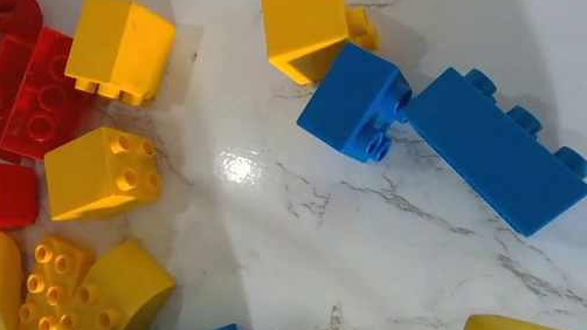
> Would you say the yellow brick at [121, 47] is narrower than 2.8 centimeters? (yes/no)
no
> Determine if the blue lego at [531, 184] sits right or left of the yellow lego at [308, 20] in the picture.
right
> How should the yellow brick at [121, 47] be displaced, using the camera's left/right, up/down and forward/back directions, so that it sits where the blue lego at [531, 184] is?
13 centimeters to the right; 5 centimeters down; 8 centimeters back
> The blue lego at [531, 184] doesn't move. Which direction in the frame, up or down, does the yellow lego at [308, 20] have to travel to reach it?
down
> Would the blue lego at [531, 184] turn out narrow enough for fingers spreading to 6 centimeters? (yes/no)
yes
